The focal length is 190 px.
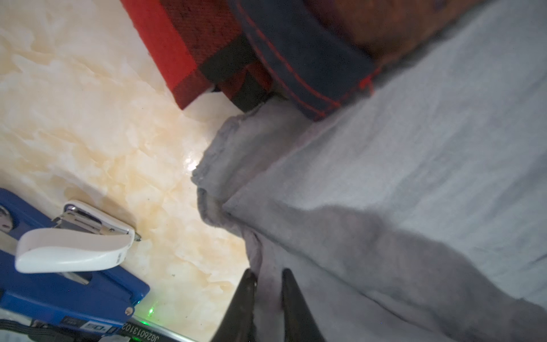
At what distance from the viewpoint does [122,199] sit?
15.9 cm

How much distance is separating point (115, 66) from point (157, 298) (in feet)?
0.66

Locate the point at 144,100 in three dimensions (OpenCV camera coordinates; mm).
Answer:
(-84, -46, 132)

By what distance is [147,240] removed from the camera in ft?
0.57

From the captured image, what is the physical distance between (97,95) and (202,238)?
0.13 metres

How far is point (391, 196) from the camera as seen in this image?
0.13m

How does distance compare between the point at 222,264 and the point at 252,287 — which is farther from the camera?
the point at 222,264

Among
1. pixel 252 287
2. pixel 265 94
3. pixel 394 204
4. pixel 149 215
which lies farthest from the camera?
pixel 149 215

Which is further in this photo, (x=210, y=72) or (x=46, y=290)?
(x=46, y=290)

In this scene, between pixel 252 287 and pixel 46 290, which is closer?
pixel 252 287

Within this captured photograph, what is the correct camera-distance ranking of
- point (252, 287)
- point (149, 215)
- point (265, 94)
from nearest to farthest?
1. point (252, 287)
2. point (265, 94)
3. point (149, 215)

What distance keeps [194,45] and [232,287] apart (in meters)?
0.19

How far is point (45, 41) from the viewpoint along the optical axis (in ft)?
0.40

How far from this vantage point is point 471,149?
4.65 inches

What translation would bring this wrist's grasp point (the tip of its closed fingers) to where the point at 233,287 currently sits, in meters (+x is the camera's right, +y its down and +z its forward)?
(-0.032, 0.059, 0.099)

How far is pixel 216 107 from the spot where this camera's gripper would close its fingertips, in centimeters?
10.6

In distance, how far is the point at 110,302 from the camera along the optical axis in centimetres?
16.7

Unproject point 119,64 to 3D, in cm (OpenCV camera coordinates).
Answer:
(-9.6, -6.5, 12.5)

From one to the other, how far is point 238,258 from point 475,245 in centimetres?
19.5

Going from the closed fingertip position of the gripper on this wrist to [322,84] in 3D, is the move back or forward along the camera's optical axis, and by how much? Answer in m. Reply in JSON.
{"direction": "back", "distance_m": 0.034}

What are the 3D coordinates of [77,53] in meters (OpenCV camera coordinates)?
(-0.121, -0.071, 0.123)

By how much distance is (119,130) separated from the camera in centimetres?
14.0

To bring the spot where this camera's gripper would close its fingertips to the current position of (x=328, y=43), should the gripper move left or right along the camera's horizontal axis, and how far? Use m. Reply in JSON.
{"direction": "right", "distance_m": 0.017}

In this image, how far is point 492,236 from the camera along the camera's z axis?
147mm

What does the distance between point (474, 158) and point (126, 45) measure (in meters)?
0.23

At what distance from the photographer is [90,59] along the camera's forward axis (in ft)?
0.41
